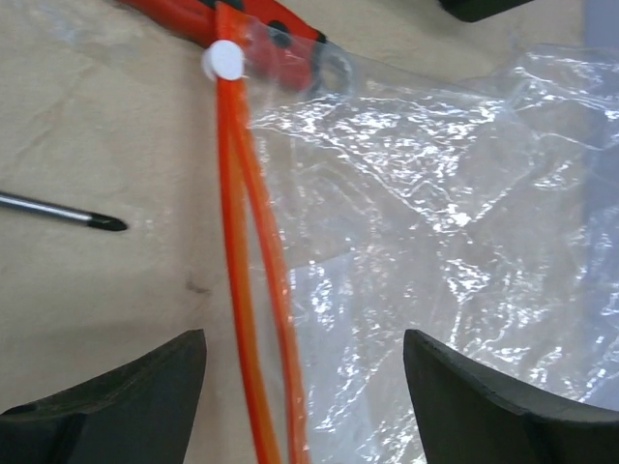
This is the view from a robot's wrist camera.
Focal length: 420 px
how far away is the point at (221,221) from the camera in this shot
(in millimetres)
193 mm
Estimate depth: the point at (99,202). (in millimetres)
162 mm
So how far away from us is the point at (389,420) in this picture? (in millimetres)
261 mm
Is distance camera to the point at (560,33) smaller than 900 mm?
yes
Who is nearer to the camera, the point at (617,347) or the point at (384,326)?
the point at (384,326)
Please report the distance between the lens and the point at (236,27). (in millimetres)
179 mm
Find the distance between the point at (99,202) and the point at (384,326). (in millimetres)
175 mm
